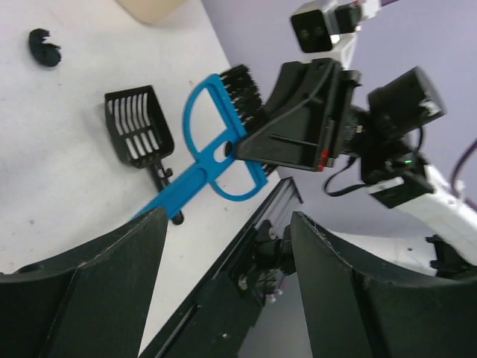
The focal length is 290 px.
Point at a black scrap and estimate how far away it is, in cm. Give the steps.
Position in the image: (47, 55)
Edge pixels: (32, 56), (51, 43)
Span in pixels = √((51 − 32)² + (56 − 43)²) = 23 px
True span ≈ 2.9 cm
Depth = focal length × true span ÷ span in pixels = 290 × 2.9 ÷ 23 = 36.6 cm
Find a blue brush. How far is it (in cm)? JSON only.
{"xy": [204, 171], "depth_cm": 21.9}
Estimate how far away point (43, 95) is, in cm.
36.4
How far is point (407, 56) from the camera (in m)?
0.604
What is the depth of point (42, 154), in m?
0.348
